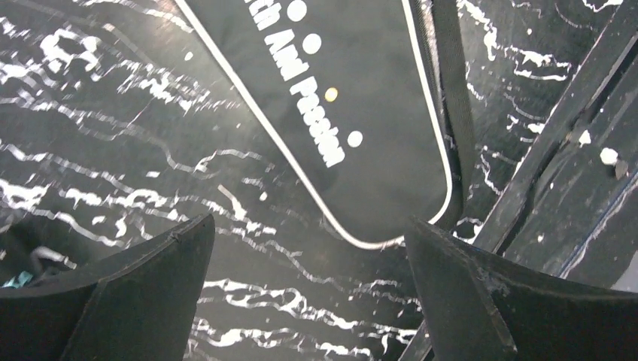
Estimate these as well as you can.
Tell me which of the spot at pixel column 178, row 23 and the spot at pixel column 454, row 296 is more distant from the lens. the spot at pixel column 178, row 23
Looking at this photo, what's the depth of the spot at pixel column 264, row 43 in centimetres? 23.5 cm
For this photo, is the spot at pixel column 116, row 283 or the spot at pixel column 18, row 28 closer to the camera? the spot at pixel column 116, row 283
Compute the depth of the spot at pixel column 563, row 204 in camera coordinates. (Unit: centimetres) 29.8 cm
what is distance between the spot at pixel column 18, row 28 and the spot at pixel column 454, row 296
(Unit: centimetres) 33.4 cm
